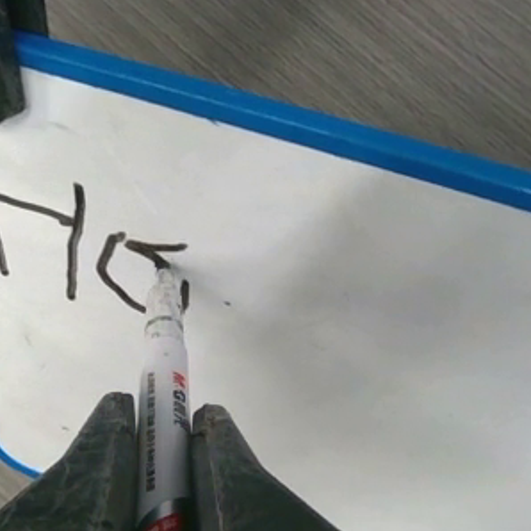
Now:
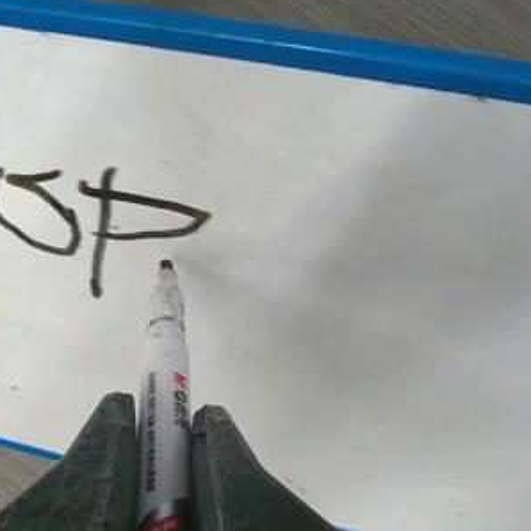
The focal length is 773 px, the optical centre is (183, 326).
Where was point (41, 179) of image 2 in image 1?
[164, 249]
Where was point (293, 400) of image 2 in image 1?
[373, 469]
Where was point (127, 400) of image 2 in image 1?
on the gripper
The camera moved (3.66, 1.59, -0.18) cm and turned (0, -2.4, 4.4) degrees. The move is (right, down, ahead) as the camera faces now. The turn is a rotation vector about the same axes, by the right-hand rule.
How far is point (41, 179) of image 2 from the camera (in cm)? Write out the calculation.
In image 1: (164, 249)
Lens distortion: small
Corrected for the turn = (164, 249) rotated by (0, 2.4, -4.4) degrees = (191, 249)
Shift in x = 191 - 41 = 150 px
Pixels from centre = 191 - 183 = 8 px
Depth = (focal length * move right - pixels from centre * move ahead) / shift = (773 * 3.66 - 8 * (-0.18)) / 150 = (2829.18 - (-1.44)) / 150 = 2830.62 / 150 = 18.9 cm
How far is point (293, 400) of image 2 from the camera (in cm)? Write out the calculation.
In image 1: (373, 469)
Lens distortion: small
Corrected for the turn = (373, 469) rotated by (0, 2.4, -4.4) degrees = (418, 454)
Shift in x = 418 - 293 = 125 px
Pixels from centre = 418 - 183 = 235 px
Depth = (focal length * move right - pixels from centre * move ahead) / shift = (773 * 3.66 - 235 * (-0.18)) / 125 = (2829.18 - (-42.3)) / 125 = 2871.48 / 125 = 23.0 cm
